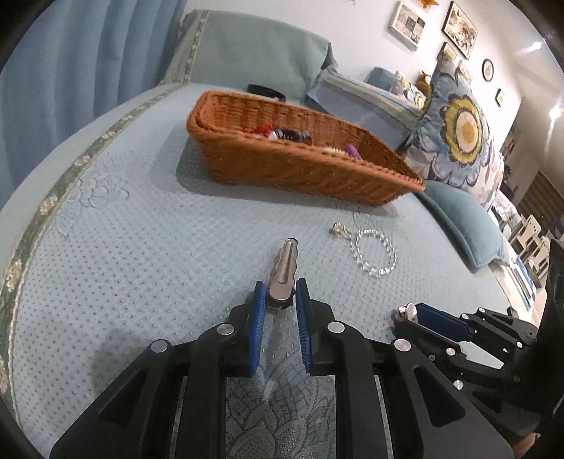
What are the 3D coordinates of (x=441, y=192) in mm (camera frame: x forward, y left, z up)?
(399, -372, 96)

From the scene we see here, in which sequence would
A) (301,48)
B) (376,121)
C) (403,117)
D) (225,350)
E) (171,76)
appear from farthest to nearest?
(301,48), (171,76), (376,121), (403,117), (225,350)

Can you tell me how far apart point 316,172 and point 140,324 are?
0.190m

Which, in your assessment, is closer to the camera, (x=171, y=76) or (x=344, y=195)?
(x=344, y=195)

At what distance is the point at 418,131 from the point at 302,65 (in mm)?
822

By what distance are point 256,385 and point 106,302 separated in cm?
9.9

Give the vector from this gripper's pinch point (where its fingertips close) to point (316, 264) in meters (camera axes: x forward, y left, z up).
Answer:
(0.036, -0.028, 0.011)

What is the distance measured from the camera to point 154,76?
697 millimetres

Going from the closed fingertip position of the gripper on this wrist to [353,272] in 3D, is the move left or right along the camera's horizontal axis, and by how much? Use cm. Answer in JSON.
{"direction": "right", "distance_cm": 6.0}

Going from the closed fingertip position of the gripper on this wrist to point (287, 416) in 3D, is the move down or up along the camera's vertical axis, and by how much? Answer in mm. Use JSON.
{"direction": "down", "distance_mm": 61}

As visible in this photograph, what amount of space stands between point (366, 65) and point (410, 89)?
34.3 cm

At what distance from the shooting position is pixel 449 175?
16.25 inches

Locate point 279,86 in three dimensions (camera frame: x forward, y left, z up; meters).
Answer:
(0.920, 0.009, 0.747)

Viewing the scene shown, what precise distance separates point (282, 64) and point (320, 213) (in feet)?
3.464

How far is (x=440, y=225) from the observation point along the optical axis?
378 millimetres

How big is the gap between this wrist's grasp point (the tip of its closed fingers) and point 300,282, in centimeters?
1.8

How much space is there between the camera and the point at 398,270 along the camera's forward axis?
0.626 ft

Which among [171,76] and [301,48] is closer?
[171,76]

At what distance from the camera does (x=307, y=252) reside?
173 mm

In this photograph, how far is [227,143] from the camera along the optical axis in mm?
149

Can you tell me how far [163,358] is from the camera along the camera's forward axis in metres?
0.058

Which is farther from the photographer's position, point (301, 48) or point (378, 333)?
point (301, 48)

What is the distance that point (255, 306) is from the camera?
97 mm

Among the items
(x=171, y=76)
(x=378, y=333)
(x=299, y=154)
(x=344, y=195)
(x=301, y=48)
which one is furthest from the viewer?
(x=301, y=48)

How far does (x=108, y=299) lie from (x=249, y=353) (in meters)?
0.096

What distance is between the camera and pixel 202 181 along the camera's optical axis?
0.199 meters

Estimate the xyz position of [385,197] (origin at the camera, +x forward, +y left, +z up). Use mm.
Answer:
(257, -135, 47)
